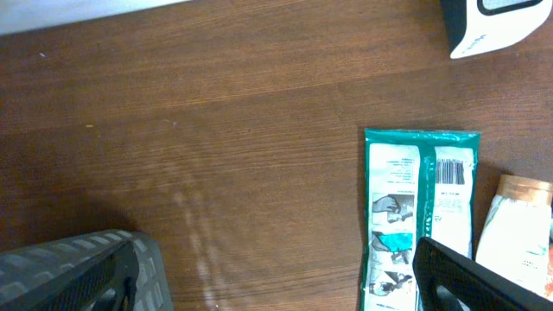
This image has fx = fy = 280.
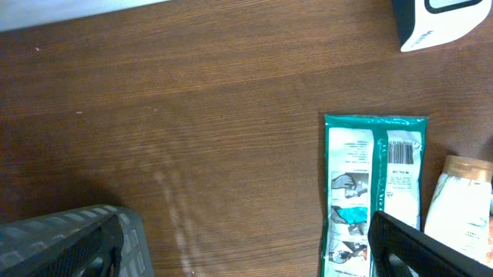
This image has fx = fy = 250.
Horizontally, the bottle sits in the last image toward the right.
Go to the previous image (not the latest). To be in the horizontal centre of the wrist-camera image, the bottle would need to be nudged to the left.
